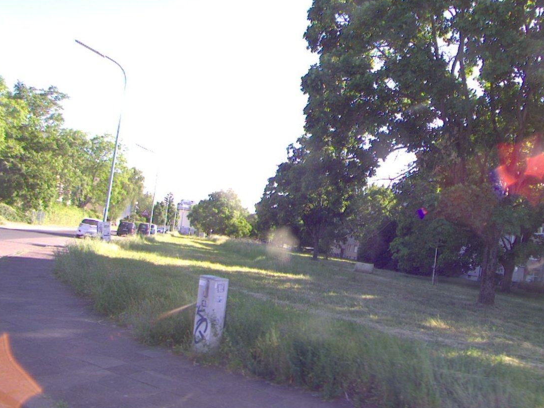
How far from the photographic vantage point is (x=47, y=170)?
179 feet

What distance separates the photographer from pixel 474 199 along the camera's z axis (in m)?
13.0

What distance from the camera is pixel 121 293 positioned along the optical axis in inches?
314

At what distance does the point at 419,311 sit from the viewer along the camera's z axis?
11.9 metres

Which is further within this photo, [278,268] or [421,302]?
[278,268]

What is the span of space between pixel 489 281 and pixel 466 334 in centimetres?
910

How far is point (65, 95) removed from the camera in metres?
54.8

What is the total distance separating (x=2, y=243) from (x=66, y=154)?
33.0 meters

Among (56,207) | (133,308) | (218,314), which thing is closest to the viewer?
(218,314)

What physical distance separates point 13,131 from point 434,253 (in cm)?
4105

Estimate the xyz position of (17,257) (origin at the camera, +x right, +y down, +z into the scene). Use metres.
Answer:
(-7.98, 1.68, 16.75)

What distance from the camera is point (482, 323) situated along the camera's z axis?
37.0 ft

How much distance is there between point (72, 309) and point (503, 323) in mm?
9831

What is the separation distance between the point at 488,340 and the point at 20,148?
165 ft

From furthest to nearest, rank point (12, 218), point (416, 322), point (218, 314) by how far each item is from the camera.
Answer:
point (12, 218) > point (416, 322) > point (218, 314)

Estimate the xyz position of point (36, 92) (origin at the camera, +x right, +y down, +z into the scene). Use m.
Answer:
(-21.60, -9.78, 50.21)

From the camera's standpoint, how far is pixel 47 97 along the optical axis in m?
53.6

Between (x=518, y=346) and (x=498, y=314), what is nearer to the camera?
(x=518, y=346)

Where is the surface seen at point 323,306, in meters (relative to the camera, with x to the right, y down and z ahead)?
(1.12, 2.13, 10.40)

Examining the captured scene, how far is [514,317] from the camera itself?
14.4 meters

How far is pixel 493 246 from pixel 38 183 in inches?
1862

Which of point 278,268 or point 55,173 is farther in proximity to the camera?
point 55,173

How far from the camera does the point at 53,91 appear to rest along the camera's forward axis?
53521 millimetres
